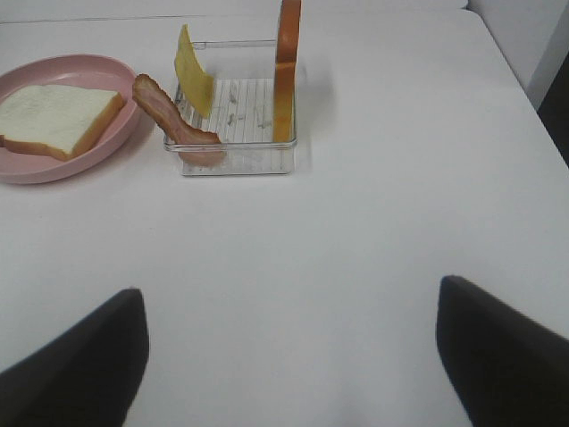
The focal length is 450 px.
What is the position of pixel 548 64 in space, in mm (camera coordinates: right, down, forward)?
(306, -173, 516)

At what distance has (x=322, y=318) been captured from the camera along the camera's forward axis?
0.371 meters

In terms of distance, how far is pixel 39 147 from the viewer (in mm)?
486

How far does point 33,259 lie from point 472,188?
42.9 cm

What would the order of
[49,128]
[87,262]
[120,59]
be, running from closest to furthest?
[87,262], [49,128], [120,59]

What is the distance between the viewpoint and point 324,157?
487 mm

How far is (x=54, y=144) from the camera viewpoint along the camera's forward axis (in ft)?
1.572

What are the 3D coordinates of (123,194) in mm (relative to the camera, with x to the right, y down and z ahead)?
(-167, -20, 465)

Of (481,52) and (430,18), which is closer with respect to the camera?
(481,52)

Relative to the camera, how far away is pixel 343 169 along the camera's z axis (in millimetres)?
475

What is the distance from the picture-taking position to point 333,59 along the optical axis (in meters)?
0.600

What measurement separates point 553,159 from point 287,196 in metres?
0.283

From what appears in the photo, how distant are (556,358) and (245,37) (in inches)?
25.13

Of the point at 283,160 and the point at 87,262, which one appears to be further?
the point at 283,160

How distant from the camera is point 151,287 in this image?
396 mm

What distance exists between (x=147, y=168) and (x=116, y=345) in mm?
410

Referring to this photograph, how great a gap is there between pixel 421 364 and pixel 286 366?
0.102m

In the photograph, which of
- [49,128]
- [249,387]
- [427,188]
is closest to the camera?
[249,387]

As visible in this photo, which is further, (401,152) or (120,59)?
(120,59)

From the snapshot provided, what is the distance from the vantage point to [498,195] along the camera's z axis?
44.4 centimetres

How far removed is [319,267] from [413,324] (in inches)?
3.57

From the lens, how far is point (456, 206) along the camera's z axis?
1.436 ft

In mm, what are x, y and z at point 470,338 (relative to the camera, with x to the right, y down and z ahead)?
(42, 28, 103)
